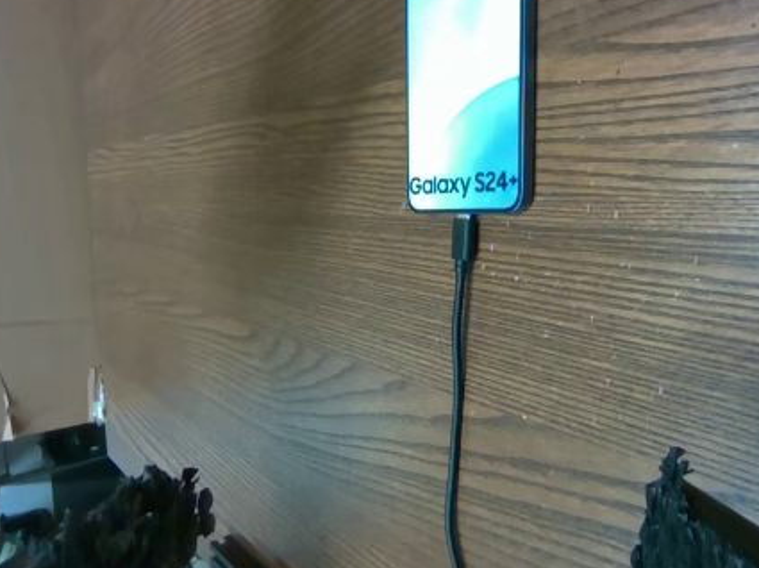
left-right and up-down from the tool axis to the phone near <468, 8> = 1.8 cm to the right / 8.0 cm up
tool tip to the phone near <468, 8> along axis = 22.0 cm
